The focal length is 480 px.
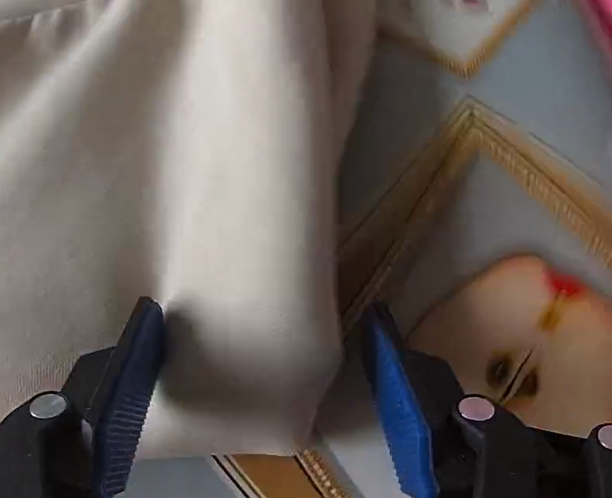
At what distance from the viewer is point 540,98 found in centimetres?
15.5

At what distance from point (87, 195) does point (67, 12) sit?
9.0cm

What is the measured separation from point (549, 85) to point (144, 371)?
16.5 cm

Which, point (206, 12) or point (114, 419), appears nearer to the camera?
point (114, 419)

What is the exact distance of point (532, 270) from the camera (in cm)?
12.8

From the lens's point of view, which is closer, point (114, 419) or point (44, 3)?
point (114, 419)

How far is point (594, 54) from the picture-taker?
165 mm

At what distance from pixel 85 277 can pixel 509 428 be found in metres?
0.113

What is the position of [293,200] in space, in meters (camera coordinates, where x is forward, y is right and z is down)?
(0.122, -0.003, -0.012)

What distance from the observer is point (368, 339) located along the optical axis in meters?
0.115

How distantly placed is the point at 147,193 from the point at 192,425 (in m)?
0.068

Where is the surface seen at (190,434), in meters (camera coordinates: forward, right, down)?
(0.113, -0.028, 0.047)

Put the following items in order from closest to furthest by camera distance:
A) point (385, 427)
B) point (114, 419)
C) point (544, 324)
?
1. point (114, 419)
2. point (385, 427)
3. point (544, 324)

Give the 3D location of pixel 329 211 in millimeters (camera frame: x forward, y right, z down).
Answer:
(125, 6, -10)

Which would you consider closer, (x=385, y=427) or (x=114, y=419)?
(x=114, y=419)

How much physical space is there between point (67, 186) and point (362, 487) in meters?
0.121

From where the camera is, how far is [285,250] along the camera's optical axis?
11.7 centimetres

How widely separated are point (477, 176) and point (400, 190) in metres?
0.025

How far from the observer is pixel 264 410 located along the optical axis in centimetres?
11.1

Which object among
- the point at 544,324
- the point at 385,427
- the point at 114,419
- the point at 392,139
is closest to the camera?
the point at 114,419

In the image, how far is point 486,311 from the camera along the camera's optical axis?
12.5 cm

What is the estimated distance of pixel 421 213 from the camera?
13.9cm

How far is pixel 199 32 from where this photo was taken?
0.154 m
